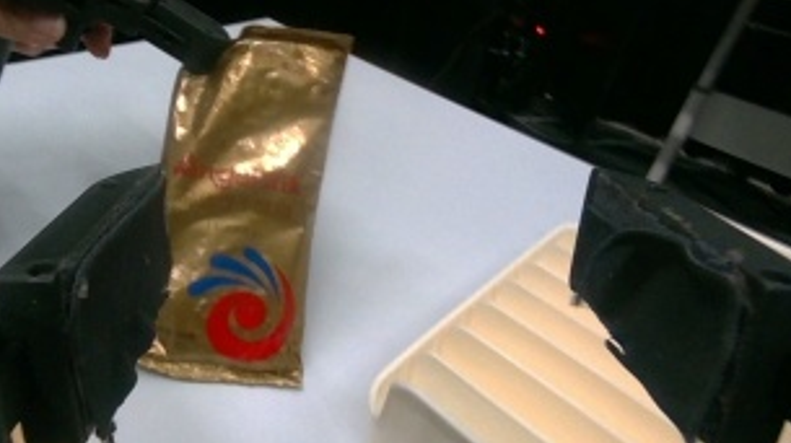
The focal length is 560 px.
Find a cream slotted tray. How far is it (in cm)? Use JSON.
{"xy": [509, 405], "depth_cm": 24.5}
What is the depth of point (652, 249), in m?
0.08
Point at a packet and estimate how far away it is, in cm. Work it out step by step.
Pixel: (252, 110)
Edges: (216, 381), (267, 27)
Size in the image = √((267 - 216)² + (381 - 27)²) = 358 px
True size ≈ 18.7 cm
Distance from the camera = focal length × true size / size in the image = 560 × 18.7 / 358 = 29.3 cm
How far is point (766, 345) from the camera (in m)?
0.07
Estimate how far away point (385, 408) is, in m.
0.21
